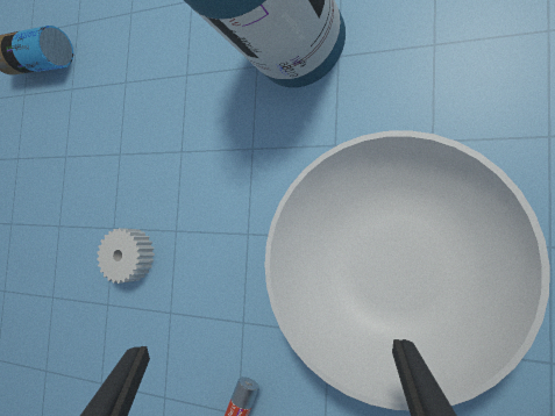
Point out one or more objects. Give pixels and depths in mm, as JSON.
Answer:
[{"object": "gear", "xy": [125, 255], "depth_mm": 292}, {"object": "bowl", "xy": [406, 266], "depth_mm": 226}]

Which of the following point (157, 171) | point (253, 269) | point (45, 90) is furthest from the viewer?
point (45, 90)

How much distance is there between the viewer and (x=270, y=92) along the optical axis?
0.275 metres

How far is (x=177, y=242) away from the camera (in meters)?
0.295

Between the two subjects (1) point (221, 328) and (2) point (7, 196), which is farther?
(2) point (7, 196)

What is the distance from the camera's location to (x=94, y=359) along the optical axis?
0.316m

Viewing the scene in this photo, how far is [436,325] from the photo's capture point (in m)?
0.215

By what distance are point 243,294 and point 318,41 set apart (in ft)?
0.542

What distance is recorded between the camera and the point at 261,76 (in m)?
0.279

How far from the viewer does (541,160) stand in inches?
8.16

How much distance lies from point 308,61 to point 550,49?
0.132 m

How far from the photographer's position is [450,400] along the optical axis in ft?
0.593

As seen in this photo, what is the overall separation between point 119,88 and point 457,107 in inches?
10.09

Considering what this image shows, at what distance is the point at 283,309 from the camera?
22.0 cm

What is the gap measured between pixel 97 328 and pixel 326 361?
196 millimetres

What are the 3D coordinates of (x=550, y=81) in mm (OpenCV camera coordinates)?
(146, -68, 208)

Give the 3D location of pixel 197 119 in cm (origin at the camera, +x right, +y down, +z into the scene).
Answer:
(-5.9, -6.5, 29.7)
